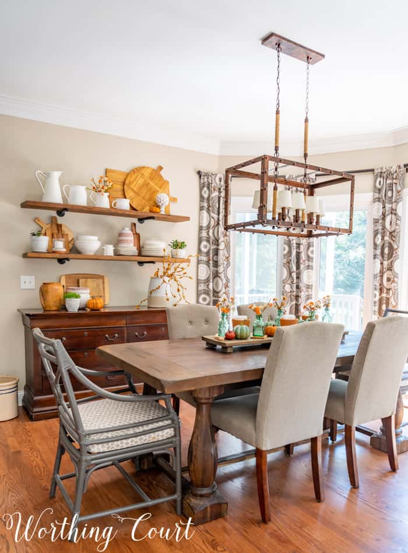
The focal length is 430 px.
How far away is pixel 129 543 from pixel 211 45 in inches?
117

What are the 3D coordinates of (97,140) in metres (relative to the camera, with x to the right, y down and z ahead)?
(-1.08, -1.37, 4.38)

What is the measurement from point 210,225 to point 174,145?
3.22ft

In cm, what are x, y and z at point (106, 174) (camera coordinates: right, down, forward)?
(-100, -105, 443)

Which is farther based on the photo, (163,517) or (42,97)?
(42,97)

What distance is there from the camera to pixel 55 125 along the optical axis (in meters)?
4.14

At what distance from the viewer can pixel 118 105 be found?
13.3ft

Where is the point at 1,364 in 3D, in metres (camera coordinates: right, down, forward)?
(-1.85, 0.80, 3.95)

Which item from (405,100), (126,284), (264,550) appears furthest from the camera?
(126,284)

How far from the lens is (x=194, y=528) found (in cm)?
214

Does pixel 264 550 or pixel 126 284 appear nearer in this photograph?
pixel 264 550

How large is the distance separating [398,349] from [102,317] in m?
2.48

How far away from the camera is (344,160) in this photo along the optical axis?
4.95 meters

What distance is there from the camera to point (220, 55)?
3039mm

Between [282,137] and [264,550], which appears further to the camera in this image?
[282,137]

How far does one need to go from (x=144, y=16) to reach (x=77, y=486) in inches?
102

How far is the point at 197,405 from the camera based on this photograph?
2229mm

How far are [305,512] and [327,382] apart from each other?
26.9 inches

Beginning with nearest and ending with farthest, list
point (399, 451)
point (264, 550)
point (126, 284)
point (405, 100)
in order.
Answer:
point (264, 550) < point (399, 451) < point (405, 100) < point (126, 284)

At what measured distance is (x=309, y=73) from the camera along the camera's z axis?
3314 millimetres

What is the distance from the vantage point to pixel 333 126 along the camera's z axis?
178 inches

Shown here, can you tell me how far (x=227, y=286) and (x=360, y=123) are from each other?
7.38ft

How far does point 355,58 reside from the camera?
305 cm
